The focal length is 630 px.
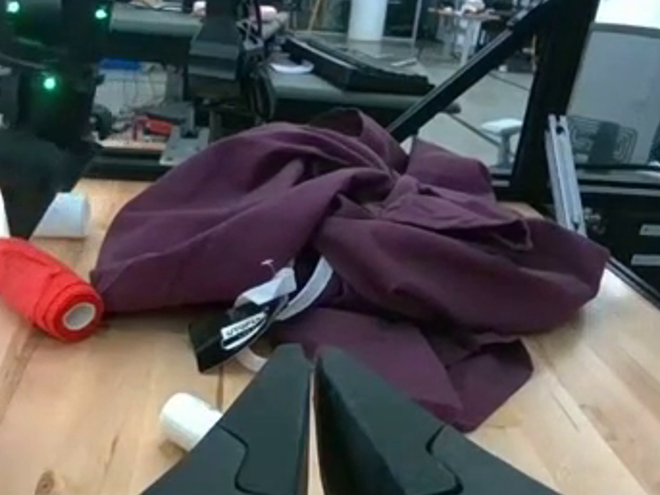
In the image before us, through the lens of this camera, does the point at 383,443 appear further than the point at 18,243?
No

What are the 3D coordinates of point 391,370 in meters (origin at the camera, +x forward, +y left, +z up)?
(0.416, -0.039, -0.081)

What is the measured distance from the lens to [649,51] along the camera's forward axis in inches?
133.43

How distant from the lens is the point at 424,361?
1.408 feet

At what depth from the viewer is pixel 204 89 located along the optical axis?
0.692m

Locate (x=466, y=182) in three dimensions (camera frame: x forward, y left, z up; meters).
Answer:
(0.716, -0.149, 0.072)

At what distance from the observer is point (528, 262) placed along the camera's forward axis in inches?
20.27

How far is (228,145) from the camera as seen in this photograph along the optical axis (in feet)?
1.805

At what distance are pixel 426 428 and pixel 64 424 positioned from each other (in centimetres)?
33.3

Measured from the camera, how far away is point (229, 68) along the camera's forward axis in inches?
26.39

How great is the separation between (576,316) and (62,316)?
43.1 cm

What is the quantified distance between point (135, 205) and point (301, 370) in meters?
0.454

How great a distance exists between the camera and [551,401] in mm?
446

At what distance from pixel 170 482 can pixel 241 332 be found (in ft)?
1.240

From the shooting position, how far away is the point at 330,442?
90mm

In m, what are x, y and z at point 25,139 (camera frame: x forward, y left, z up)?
(0.424, 0.217, 0.077)

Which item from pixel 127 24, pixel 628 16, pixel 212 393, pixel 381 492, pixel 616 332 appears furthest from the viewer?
pixel 628 16

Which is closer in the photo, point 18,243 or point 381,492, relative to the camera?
point 381,492

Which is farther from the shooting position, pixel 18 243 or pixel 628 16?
pixel 628 16

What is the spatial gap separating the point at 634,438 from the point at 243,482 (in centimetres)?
42.5

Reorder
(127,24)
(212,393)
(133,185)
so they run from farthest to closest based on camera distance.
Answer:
1. (127,24)
2. (133,185)
3. (212,393)

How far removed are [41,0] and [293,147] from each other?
236 millimetres

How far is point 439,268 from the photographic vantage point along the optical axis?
46.8 cm
